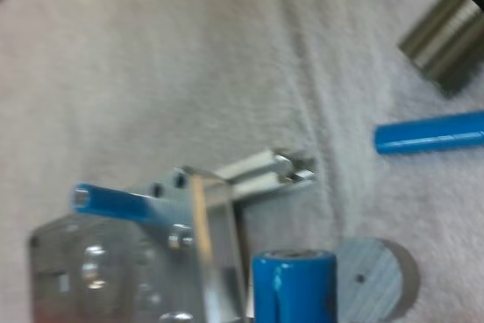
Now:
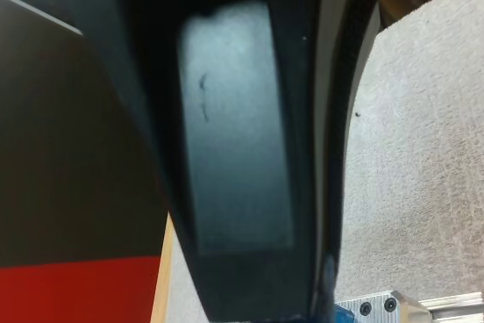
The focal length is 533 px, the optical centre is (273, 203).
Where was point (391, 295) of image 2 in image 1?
[182, 170]
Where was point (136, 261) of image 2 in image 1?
out of view
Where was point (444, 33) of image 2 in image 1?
out of view
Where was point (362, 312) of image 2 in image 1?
[155, 195]
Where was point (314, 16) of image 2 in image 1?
moved
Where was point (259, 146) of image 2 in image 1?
out of view
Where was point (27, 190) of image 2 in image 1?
out of view
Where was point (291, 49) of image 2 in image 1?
out of view
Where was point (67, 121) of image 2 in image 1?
out of view
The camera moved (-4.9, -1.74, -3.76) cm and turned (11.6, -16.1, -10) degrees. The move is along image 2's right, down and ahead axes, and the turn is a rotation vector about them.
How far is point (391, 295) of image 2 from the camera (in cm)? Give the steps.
Match in image 1: (182, 170)
Lens distortion: small
With the camera's turn undone = (182, 170) rotated by (-11.6, 16.1, 10) degrees = (330, 276)
Disparity in x = 330 − 391 = -61 px
Pixels from centre = 330 − 273 = 57 px
Depth = (focal length × move right − pixels from centre × move ahead) / disparity = (533 × (-4.9) − 57 × (-3.76)) / (-61) = (-2611.7 − (-214.32)) / (-61) = -2397.38 / (-61) = 39.3 cm
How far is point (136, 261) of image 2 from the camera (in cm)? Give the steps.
Match in image 1: out of view, so can't triangulate
Estimated depth ≈ 108.5 cm
